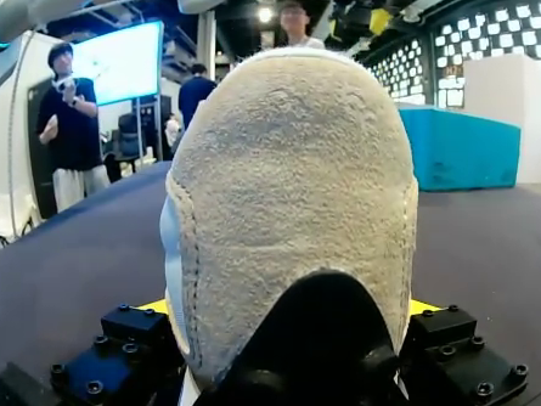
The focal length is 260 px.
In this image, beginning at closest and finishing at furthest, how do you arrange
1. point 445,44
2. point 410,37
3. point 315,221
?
point 315,221
point 445,44
point 410,37

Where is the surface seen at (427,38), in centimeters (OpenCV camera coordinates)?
(387.2, -421.0, 457.1)

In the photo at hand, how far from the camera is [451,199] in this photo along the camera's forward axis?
322mm

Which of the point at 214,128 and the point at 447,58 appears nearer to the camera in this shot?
the point at 214,128

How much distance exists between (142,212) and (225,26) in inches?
274.65

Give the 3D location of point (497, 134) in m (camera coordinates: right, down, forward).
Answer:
(0.440, -0.136, 0.339)

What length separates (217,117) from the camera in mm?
61

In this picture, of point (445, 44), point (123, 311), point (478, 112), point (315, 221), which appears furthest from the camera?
point (445, 44)

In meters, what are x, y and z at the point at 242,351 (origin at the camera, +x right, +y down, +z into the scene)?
(-0.007, 0.036, 0.054)

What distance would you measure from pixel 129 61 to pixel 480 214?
2292 millimetres

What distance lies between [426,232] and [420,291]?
0.349 feet

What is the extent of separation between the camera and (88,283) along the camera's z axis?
0.538ft

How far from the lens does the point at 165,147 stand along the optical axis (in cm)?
470.7

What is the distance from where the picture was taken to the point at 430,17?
13.840 ft

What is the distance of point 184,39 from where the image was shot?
4.851m

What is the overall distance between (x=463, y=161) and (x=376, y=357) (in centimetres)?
44.8

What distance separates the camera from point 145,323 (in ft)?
0.233

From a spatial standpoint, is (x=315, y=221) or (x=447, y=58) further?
(x=447, y=58)

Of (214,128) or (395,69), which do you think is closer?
(214,128)

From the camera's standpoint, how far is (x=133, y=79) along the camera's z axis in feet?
5.479

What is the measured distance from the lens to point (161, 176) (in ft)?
1.912

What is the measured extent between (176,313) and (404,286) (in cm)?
6.5
